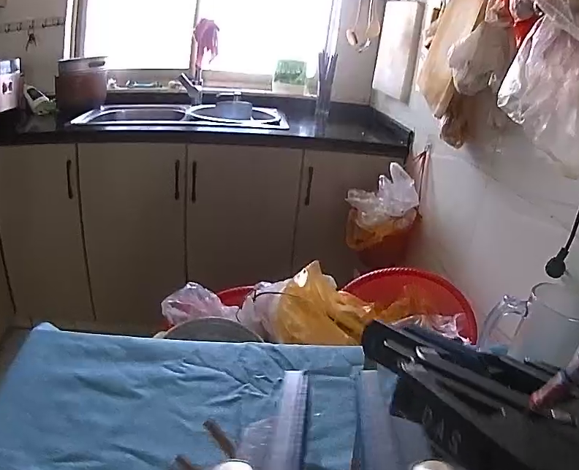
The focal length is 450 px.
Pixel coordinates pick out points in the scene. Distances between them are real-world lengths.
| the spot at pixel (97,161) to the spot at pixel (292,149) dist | 0.63 m |
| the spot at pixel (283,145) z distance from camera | 1.38 m |
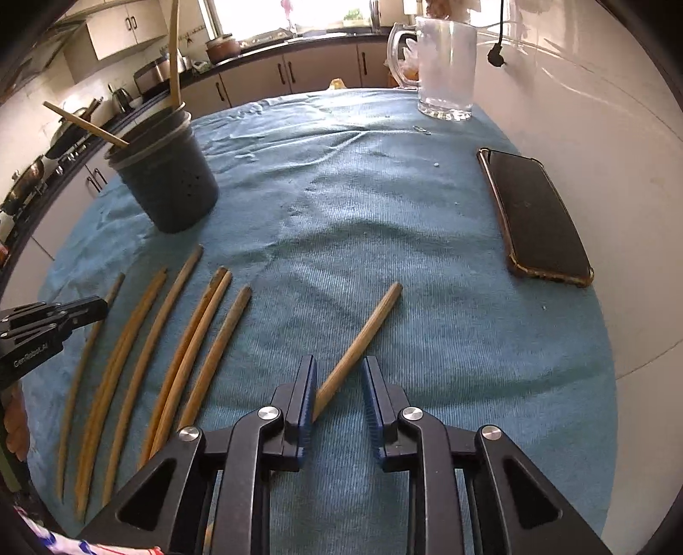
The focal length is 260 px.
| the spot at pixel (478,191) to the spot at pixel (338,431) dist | 0.21 m |
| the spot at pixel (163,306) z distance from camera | 0.16 m |
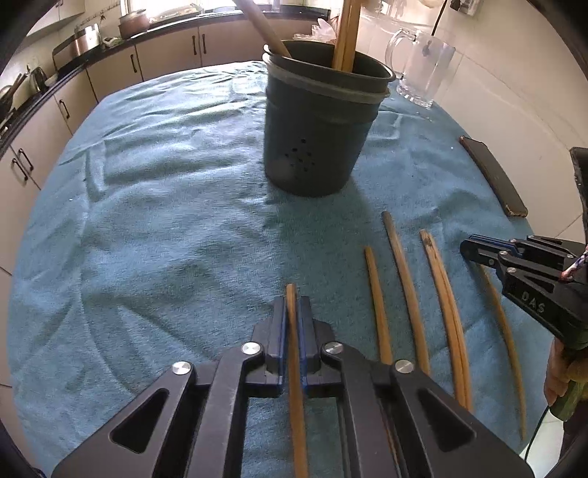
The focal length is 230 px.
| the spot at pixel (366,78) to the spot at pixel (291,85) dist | 0.04 m |
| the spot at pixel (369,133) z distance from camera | 0.23 m |
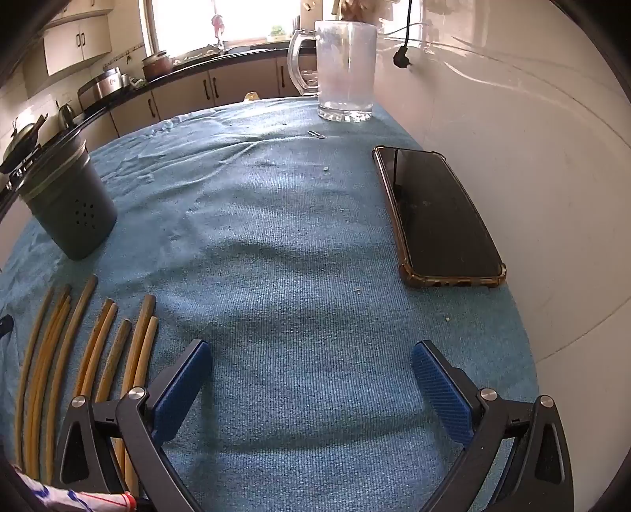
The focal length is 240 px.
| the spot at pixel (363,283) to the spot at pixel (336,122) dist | 0.25 m |
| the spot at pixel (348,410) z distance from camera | 0.10 m |
